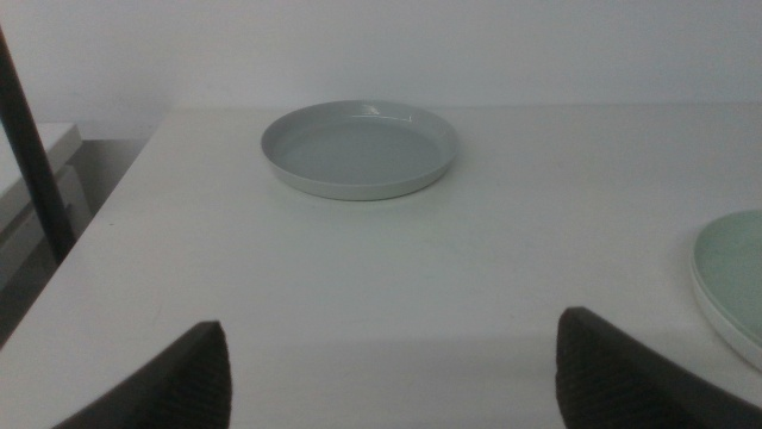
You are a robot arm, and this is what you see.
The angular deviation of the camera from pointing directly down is 58 degrees.
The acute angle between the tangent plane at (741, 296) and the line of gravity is 90 degrees.
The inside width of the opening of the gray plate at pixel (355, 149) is 17.7 centimetres.
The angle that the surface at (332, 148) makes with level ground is 0 degrees.
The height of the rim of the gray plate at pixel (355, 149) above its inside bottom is 1.7 centimetres.
